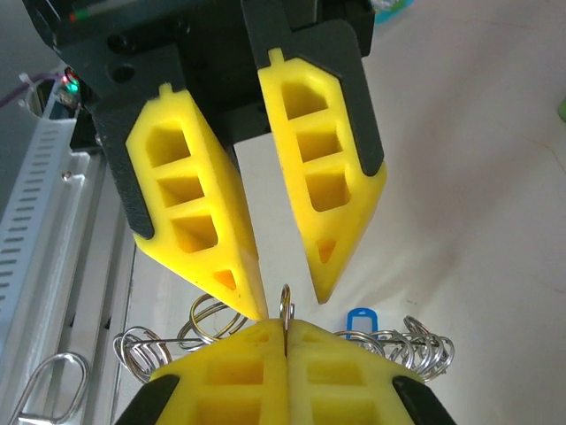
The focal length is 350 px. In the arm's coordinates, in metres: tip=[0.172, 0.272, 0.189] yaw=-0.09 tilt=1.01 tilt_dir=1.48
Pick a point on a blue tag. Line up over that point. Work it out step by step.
Blue tag: pixel (360, 321)
Going straight down, the gripper lands at: (284, 388)
Offset right in the picture ≈ 0.058 m
Offset up in the picture ≈ 0.046 m
Picture right, in the arm's axes = (cos(yaw), sin(yaw)) = (cos(-0.09), sin(-0.09)) = (0.996, -0.090)
Picture up, in the arm's axes = (-sin(yaw), cos(yaw)) = (0.090, 0.996)
Move = offset right × picture right + offset up × picture up = 0.058 × (0.996, -0.090) + 0.046 × (0.090, 0.996) = (0.062, 0.041) m
Target = tip + move = (0.172, 0.272) + (0.062, 0.041) = (0.234, 0.313) m
Length of the move = √(0.062² + 0.041²) = 0.074 m
Already lined up (within 0.02 m)? 0.074 ≥ 0.02, so no
